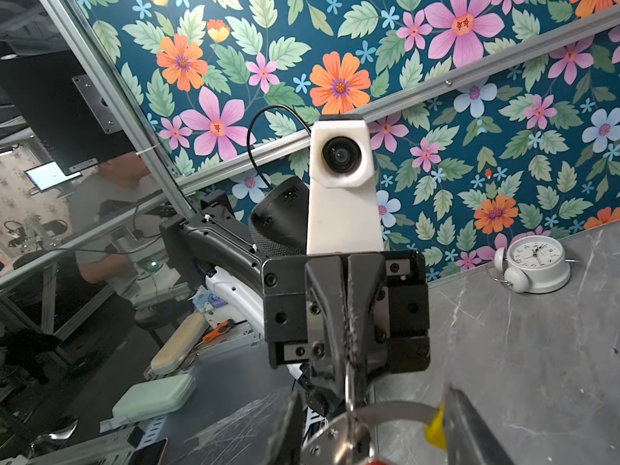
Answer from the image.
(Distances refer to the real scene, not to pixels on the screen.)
dist the spot at pixel (70,27) to the spot at pixel (365,64): 0.506 meters.
the spot at pixel (264,46) → the spot at pixel (511,278) length: 0.625 meters.
sensor-to-spot at pixel (365,64) distance: 0.589 meters.
the spot at pixel (511,278) z-depth: 0.546 meters.
sensor-to-spot at pixel (70,27) distance: 0.618 meters.
viewer distance to the spot at pixel (212,26): 0.605 meters.
the spot at pixel (299,39) depth estimate: 0.592 meters.
distance the spot at pixel (498,24) to the spot at pixel (299,39): 0.374 meters.
